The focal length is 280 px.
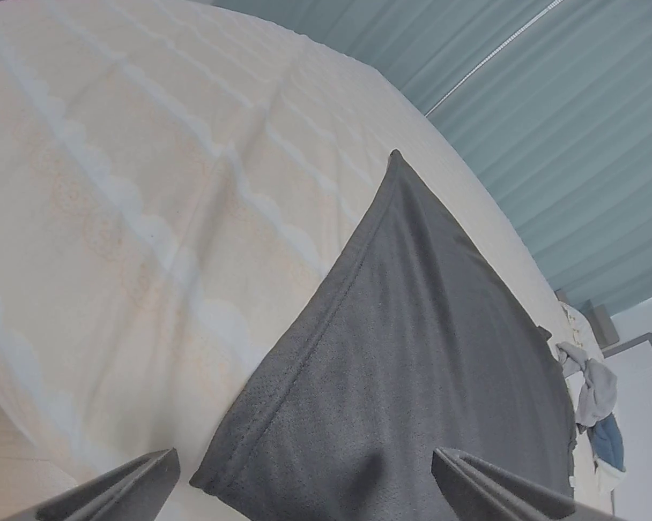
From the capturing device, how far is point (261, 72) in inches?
12.10

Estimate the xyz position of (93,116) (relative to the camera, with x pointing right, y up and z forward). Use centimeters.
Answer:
(-13.0, 9.2, 12.5)

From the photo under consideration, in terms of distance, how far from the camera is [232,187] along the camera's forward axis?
0.526 ft

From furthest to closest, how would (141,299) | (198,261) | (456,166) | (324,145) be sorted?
(456,166) → (324,145) → (198,261) → (141,299)

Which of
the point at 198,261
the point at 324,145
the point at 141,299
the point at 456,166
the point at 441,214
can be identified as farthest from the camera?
the point at 456,166

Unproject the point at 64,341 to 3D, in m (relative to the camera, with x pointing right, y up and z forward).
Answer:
(-0.093, -0.024, 0.071)

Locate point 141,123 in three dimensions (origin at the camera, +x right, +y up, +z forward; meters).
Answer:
(-0.108, 0.088, 0.144)

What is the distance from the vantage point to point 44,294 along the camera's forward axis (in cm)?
7.3

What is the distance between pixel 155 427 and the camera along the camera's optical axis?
0.242ft

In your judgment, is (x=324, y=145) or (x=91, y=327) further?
(x=324, y=145)

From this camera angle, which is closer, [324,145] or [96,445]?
[96,445]

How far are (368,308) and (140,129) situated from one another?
0.178 metres

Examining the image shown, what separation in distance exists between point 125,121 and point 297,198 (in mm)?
121

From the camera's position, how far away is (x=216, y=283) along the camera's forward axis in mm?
119

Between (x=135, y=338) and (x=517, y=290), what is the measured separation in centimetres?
64.5

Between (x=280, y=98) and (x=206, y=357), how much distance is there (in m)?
0.279

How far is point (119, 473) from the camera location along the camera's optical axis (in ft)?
0.157

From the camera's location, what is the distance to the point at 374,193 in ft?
0.926

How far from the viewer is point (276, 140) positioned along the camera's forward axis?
0.226 meters

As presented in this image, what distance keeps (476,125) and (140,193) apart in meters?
1.702

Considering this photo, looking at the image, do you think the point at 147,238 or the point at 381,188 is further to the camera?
the point at 381,188

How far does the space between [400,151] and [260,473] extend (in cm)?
47.1

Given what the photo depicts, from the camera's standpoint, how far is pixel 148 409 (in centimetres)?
7.5
